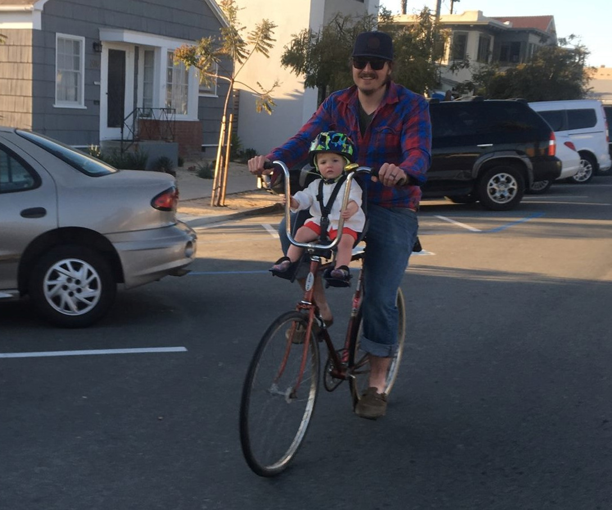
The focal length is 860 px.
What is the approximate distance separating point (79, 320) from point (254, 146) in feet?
67.8

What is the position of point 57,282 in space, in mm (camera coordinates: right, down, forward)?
(-1920, 210, 6641)

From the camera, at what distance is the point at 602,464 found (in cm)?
439

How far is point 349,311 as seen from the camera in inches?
301

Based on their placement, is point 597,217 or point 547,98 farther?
point 547,98

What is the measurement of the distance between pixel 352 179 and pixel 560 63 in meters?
31.0

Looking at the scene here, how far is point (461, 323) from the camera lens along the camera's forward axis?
24.0 feet

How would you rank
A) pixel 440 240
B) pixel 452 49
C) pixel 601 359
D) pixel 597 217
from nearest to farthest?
pixel 601 359
pixel 440 240
pixel 597 217
pixel 452 49

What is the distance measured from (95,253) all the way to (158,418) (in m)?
2.31

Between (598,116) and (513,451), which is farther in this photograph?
(598,116)

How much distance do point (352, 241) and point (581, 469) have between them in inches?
64.5

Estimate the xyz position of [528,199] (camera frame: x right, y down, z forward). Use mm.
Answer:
(4661, -1171, 18031)

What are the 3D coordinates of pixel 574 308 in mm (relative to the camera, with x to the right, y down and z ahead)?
(2486, 492, 7969)

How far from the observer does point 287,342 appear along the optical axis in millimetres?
3930

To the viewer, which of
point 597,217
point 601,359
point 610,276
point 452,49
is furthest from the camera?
point 452,49

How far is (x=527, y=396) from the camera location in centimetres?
546

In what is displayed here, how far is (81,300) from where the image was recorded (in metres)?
6.71

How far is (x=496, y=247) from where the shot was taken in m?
11.4

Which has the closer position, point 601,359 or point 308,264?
point 308,264

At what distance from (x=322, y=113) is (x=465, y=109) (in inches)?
464

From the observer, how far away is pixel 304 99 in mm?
26031

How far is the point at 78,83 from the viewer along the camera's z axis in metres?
19.6

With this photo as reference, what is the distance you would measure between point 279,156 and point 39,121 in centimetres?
1522
